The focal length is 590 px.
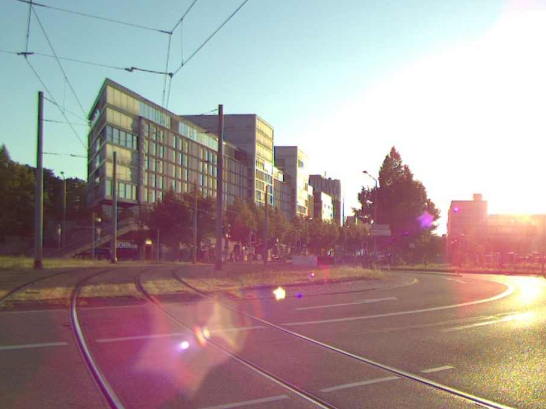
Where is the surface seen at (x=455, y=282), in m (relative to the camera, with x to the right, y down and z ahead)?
(6.50, 2.64, 20.09)

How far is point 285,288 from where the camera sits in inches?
646

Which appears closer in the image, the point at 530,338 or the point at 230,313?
the point at 530,338

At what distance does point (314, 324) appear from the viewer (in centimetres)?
962

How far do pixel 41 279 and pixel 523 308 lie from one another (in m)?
13.6

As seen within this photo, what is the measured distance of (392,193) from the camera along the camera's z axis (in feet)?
239

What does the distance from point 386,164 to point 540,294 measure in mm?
61346

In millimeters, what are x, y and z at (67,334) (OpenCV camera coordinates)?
(-2805, 1756, 8695)

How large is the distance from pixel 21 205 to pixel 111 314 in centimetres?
6615

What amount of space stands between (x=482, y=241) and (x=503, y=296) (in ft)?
195

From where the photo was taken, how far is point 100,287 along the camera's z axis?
15.6 m

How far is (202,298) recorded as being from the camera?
13.4 m

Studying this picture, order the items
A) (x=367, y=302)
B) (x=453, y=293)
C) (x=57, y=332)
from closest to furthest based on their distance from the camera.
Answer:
(x=57, y=332)
(x=367, y=302)
(x=453, y=293)

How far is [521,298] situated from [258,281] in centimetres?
777

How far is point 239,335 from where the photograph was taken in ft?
28.0

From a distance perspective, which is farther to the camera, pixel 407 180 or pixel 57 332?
pixel 407 180

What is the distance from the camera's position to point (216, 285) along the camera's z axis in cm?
1666

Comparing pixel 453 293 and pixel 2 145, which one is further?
pixel 2 145

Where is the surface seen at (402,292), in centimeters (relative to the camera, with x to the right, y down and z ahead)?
(357, 231, 1579)

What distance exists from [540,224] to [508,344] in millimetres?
45477

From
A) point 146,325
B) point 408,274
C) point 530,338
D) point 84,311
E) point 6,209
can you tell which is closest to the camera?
point 530,338

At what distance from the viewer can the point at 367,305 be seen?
12201 mm

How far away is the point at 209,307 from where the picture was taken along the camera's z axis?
11.8 meters
